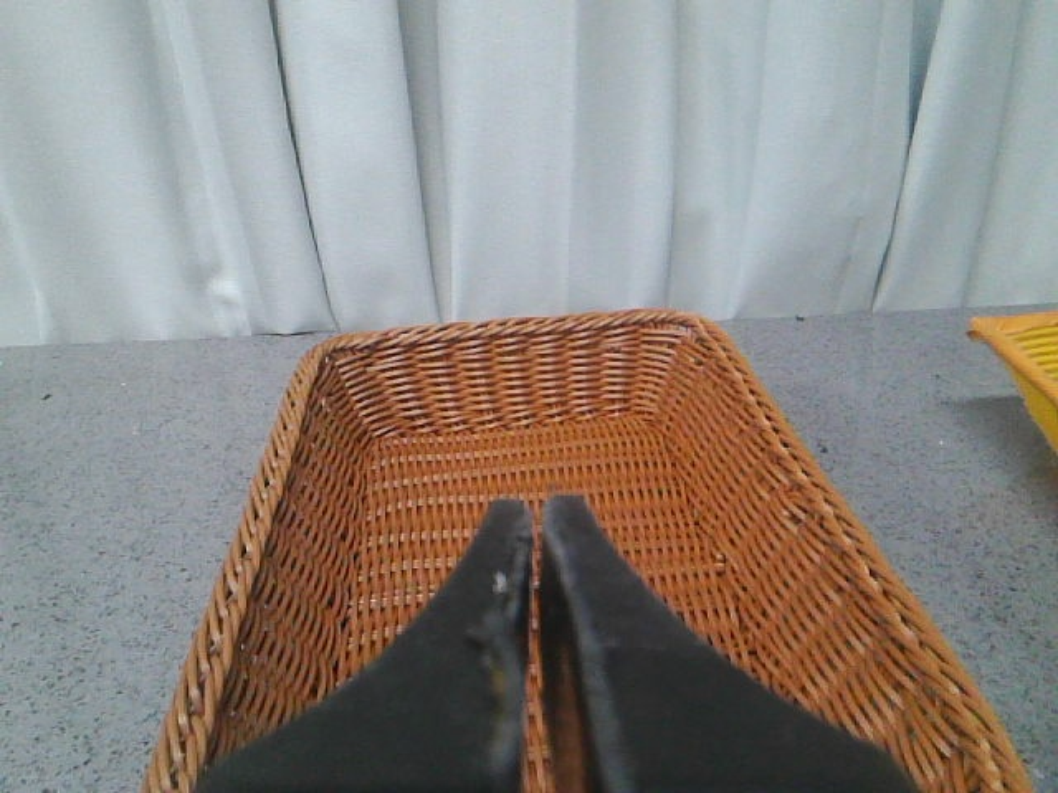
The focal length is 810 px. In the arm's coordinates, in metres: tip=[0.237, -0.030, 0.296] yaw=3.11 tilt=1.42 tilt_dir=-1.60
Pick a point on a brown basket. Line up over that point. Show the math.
Brown basket: at (637, 412)
Where the gripper would land: below the picture
Error right in the picture ≈ 0.072 m
Error up in the picture ≈ 0.328 m
Picture right, in the arm's axes = (cos(yaw), sin(yaw)) = (cos(3.11), sin(3.11)) = (-1.000, 0.032)
Picture up, in the arm's axes = (-sin(yaw), cos(yaw)) = (-0.032, -1.000)
Move = error right * picture right + error up * picture up = 0.072 * (-1.000, 0.032) + 0.328 * (-0.032, -1.000) = (-0.082, -0.326) m
New position = tip + move = (0.237, -0.030) + (-0.082, -0.326) = (0.155, -0.356) m
Distance to move = sqrt((-0.082)^2 + (-0.326)^2) = 0.336 m
Lined up to begin with (within 0.02 m)? 0.336 >= 0.02, so no
